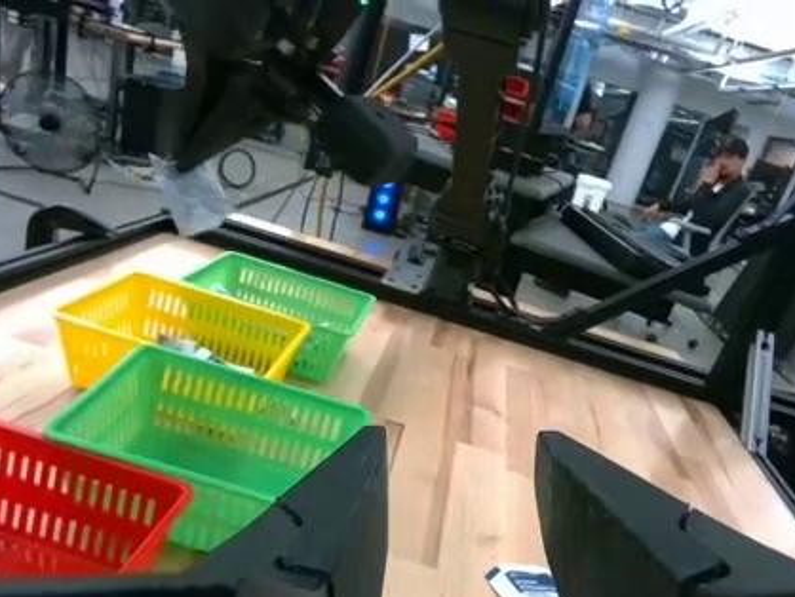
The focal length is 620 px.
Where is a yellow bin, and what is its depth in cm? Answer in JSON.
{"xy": [143, 307], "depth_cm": 52.6}
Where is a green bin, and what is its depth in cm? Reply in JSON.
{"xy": [193, 419], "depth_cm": 41.4}
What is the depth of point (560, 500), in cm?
9.2
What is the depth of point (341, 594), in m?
0.066
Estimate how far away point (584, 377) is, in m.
0.739
